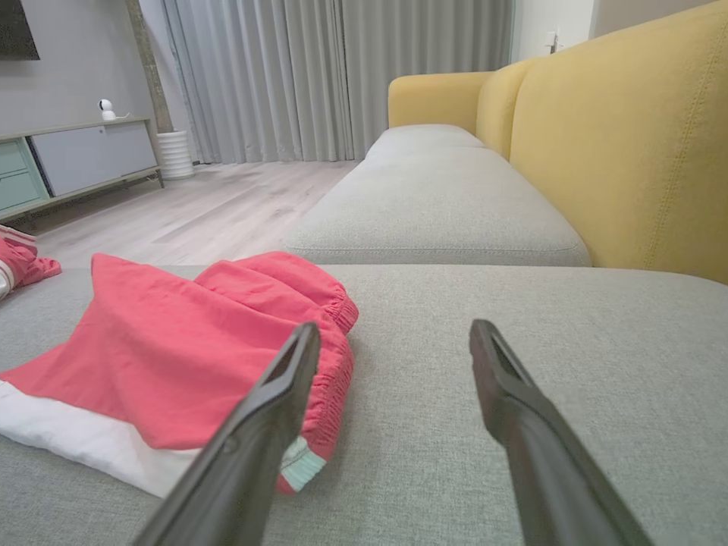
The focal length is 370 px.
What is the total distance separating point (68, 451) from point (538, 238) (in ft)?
2.039

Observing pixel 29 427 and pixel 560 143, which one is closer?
pixel 29 427

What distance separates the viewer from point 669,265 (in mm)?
514

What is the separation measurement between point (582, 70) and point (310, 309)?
87.3cm

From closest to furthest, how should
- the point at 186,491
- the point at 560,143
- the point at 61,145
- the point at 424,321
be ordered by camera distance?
the point at 186,491
the point at 424,321
the point at 560,143
the point at 61,145

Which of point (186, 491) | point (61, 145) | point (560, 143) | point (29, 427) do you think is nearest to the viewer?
point (186, 491)

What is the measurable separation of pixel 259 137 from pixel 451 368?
4.029 metres

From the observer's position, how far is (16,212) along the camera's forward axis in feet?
6.386

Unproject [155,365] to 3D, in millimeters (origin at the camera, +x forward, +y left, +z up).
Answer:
(211, 116, -52)

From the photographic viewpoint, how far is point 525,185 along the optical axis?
2.904 ft

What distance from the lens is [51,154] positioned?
2108mm

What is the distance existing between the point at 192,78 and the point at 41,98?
5.253 feet

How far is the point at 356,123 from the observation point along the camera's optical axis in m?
3.649

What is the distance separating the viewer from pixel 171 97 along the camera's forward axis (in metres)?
3.495

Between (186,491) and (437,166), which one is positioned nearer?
(186,491)

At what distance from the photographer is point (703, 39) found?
442 millimetres

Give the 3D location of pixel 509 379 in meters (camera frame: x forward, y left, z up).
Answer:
(0.079, -0.032, -0.024)

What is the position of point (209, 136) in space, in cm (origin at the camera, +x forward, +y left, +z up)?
(396.0, 154.5, 136.2)

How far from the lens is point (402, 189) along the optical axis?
2.735ft

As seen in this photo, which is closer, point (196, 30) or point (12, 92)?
point (12, 92)

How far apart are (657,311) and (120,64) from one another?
3774mm

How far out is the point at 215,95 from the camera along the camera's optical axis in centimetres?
379.1

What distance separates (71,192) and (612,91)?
263.7cm
